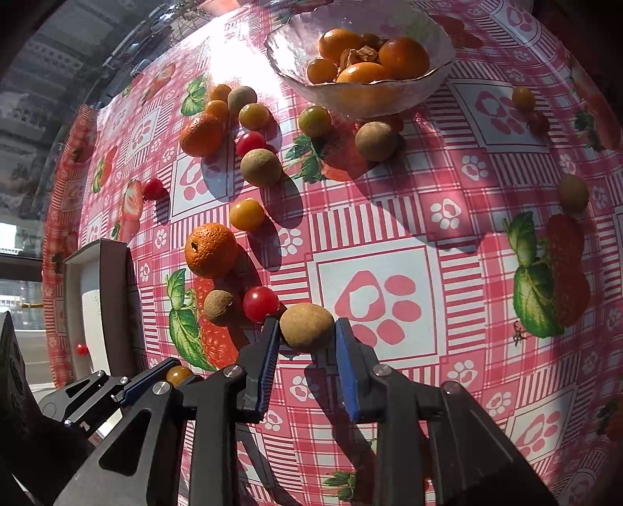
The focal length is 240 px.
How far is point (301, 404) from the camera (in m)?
0.137
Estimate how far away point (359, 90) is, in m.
0.096
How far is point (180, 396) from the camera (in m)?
0.068
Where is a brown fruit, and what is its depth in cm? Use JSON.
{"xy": [375, 139], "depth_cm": 11.5}
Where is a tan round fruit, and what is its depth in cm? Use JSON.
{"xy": [308, 327], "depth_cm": 11.3}
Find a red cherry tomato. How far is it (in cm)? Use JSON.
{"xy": [260, 303], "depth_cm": 13.2}
